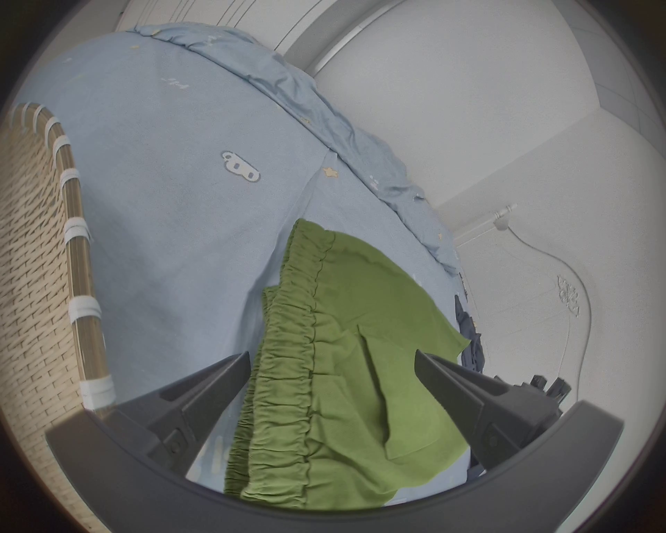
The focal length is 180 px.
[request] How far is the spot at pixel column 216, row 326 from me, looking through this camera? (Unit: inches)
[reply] Close to 3.9 in.
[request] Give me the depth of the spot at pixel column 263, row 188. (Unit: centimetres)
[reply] The camera is 18.5 cm from the spot at pixel column 263, row 188.
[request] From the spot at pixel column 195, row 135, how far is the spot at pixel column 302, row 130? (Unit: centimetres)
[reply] Roughly 26.3 cm in a straight line.
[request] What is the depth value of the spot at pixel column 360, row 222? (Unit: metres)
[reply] Close to 0.316 m.
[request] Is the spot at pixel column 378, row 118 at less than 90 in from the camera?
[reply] yep
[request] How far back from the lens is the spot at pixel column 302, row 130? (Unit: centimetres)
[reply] The spot at pixel column 302, row 130 sits about 33.6 cm away.
